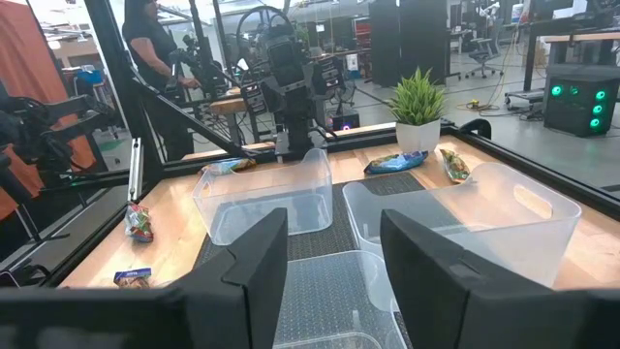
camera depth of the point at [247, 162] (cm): 74
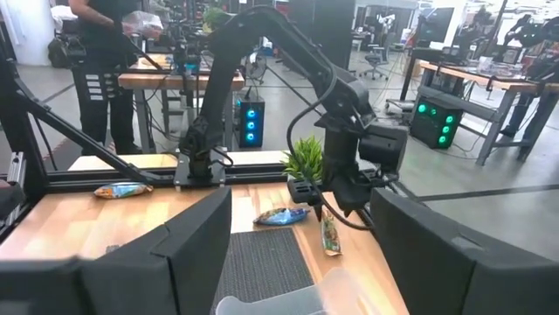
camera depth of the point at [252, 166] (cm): 80
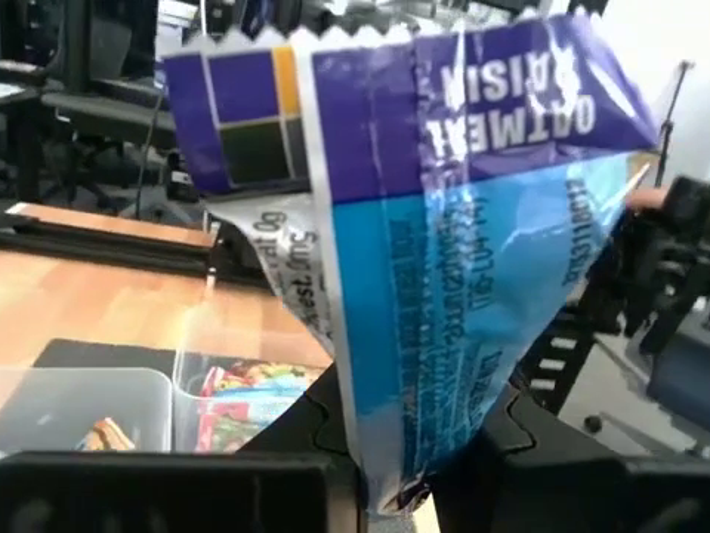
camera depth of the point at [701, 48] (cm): 311
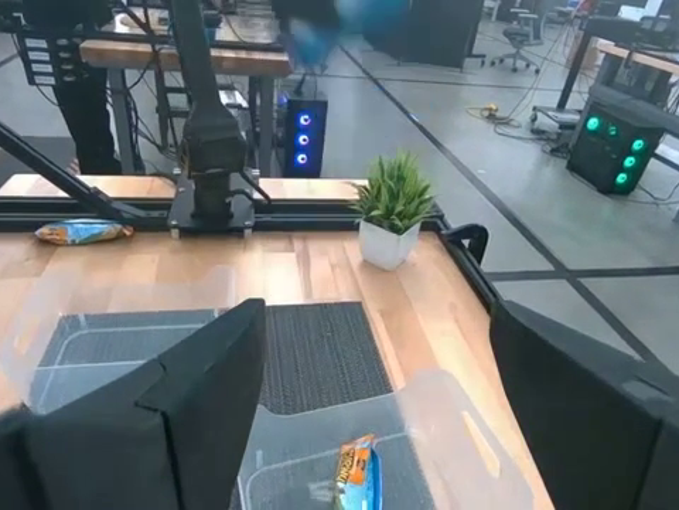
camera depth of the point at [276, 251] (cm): 68
